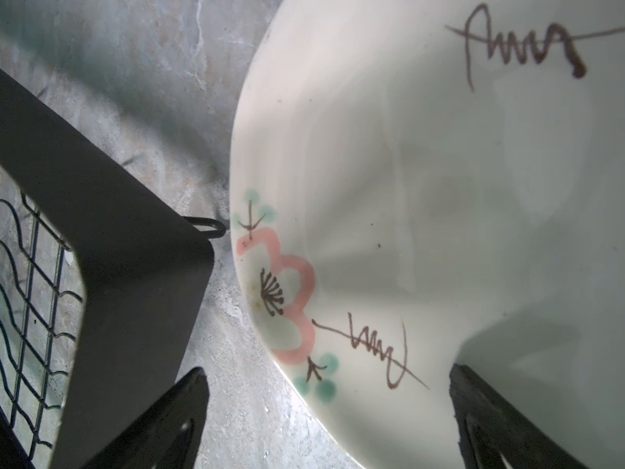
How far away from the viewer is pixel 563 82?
0.075m

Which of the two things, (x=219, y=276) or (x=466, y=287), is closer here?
(x=466, y=287)

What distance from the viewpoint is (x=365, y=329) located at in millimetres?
110

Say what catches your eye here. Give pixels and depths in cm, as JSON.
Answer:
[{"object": "doodle plate", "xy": [469, 183], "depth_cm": 9.0}]

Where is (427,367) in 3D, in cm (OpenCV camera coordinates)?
(4.5, 4.8, 10.1)

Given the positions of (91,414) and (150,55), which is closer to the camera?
(91,414)

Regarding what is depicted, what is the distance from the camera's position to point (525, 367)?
8.8 centimetres

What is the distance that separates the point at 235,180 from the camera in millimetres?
119

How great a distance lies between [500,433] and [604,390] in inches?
1.69

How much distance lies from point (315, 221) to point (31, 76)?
297 millimetres

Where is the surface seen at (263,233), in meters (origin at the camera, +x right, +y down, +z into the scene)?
(-0.022, -0.001, 0.121)

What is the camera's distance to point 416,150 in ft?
0.317

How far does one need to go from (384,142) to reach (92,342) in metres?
0.121

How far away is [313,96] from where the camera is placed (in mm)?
110

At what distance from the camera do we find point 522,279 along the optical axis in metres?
0.088

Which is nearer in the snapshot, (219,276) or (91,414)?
(91,414)

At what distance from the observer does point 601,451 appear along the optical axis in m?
0.076

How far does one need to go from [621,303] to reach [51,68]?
0.368 metres
